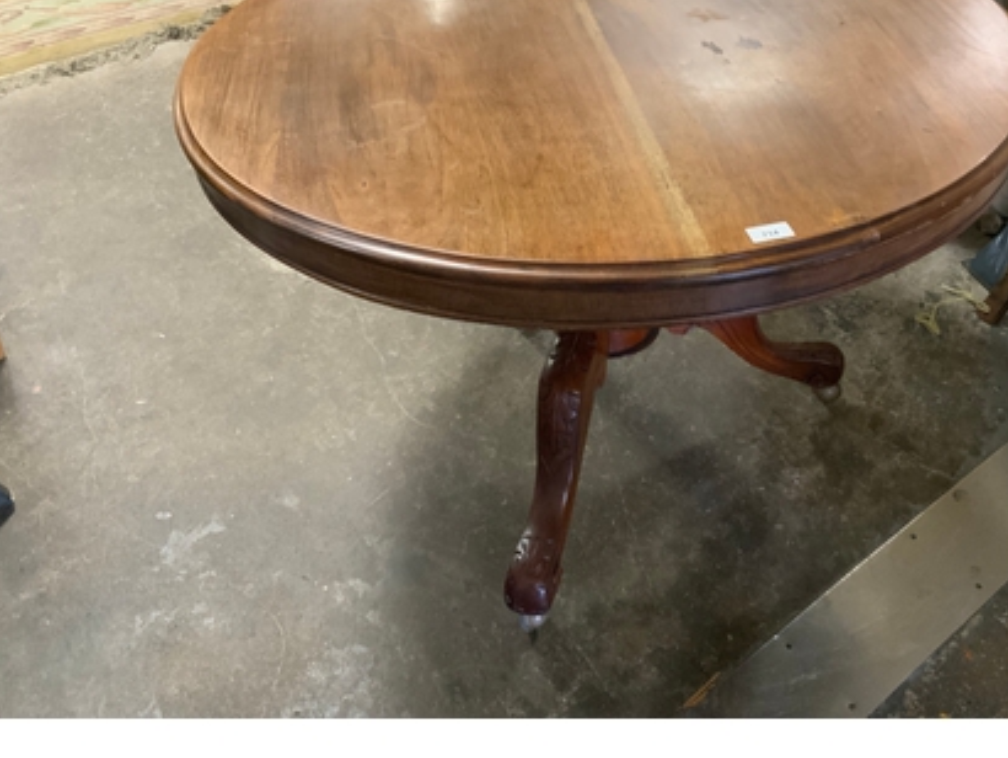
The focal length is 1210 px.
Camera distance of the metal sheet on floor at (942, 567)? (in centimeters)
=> About 183.7 centimeters from the camera.
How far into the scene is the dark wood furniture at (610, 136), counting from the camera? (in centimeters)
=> About 137.9 centimeters from the camera.
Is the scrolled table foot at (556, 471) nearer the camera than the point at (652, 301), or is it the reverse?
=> The point at (652, 301) is the nearer one.
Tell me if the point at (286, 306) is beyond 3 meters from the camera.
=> No
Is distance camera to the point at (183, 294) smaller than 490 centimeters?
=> Yes
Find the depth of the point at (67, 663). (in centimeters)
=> About 170.3 centimeters from the camera.
